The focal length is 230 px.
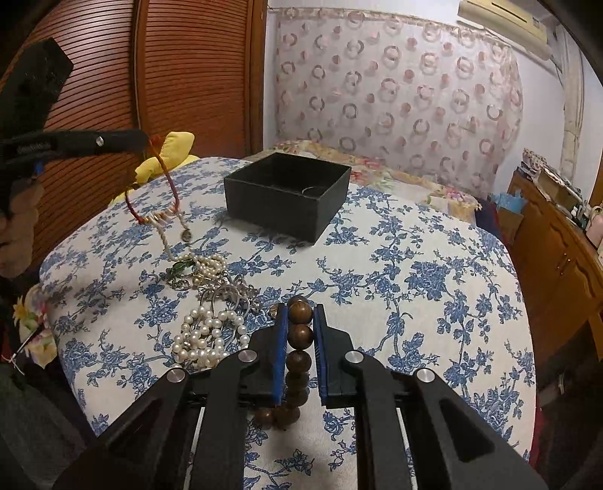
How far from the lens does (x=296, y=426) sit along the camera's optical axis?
0.121m

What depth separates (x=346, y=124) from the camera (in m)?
1.853

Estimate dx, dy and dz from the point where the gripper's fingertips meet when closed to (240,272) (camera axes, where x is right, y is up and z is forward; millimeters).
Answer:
(-61, 18, 98)

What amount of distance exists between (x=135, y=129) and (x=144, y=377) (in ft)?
0.625

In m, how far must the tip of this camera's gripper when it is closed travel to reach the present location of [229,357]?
0.059

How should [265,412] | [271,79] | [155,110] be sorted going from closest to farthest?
[265,412] → [155,110] → [271,79]

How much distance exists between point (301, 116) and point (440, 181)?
4.749 ft

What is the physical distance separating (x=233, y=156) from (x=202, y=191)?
3.442 feet

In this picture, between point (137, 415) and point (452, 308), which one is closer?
point (137, 415)

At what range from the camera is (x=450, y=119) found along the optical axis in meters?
1.389

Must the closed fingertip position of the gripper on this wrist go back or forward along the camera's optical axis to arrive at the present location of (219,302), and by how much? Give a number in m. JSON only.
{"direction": "forward", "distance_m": 0.068}

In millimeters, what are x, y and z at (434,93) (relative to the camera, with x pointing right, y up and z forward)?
(1104, 1323, 1326)

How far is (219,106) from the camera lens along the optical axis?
3.274 feet

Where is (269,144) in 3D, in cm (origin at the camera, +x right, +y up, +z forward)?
(-32.7, 116.5, 225.5)

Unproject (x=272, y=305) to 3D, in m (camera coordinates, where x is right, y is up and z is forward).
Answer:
(-0.024, -0.044, 0.198)

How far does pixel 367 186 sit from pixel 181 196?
0.937m

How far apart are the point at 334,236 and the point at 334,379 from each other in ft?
0.720

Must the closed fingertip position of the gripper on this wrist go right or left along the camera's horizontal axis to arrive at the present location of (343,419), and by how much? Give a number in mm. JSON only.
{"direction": "right", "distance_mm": 28}

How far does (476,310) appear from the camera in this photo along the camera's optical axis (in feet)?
0.632

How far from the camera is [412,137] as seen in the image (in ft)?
5.434

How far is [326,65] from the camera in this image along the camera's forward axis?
1559mm

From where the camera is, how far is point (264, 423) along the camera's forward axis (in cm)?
12.1

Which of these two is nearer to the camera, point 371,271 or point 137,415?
point 137,415

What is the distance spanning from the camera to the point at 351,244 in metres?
0.268

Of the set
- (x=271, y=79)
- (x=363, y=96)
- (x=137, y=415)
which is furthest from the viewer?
(x=271, y=79)

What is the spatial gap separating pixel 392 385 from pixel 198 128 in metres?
1.220
